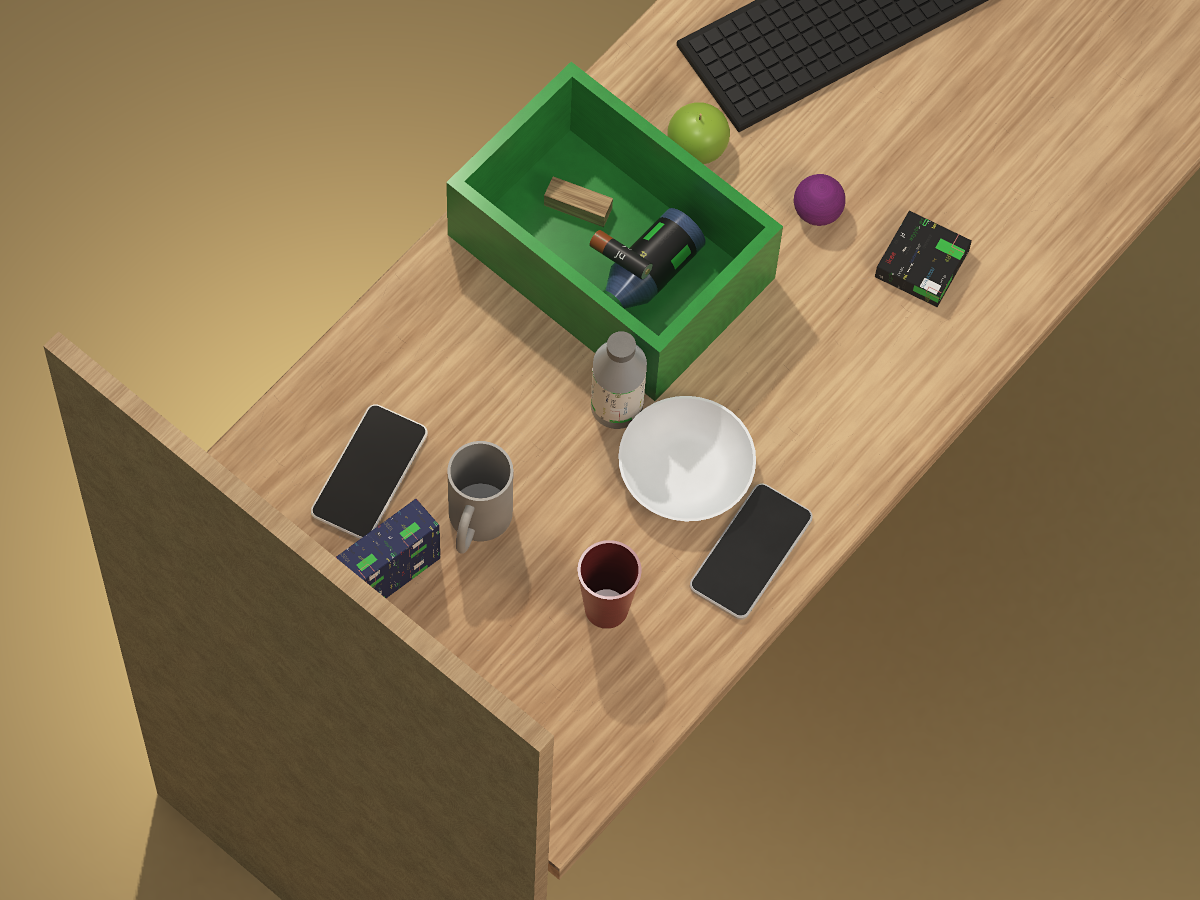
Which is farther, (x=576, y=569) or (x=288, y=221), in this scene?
(x=288, y=221)

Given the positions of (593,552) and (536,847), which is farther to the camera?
(593,552)

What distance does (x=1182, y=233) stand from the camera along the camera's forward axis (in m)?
4.89

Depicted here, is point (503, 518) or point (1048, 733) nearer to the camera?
point (503, 518)

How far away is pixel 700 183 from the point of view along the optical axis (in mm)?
3893

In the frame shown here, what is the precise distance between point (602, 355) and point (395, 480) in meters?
0.26

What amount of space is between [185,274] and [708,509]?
122.6cm

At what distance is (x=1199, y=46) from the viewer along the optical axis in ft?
13.46

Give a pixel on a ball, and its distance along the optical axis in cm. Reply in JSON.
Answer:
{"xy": [819, 199], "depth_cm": 394.8}

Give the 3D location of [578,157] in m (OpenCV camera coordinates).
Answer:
(-0.024, -0.323, 4.019)

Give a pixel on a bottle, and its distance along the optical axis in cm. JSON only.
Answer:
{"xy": [664, 254], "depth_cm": 391.2}

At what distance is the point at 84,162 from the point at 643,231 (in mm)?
1179

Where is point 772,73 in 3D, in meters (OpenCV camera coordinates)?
(0.192, -0.419, 4.054)

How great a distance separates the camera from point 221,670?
381.7 centimetres

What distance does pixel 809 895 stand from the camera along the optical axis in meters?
4.49

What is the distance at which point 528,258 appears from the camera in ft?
12.67

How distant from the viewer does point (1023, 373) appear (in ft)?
15.74

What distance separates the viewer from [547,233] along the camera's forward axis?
156.64 inches

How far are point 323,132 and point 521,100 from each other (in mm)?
272
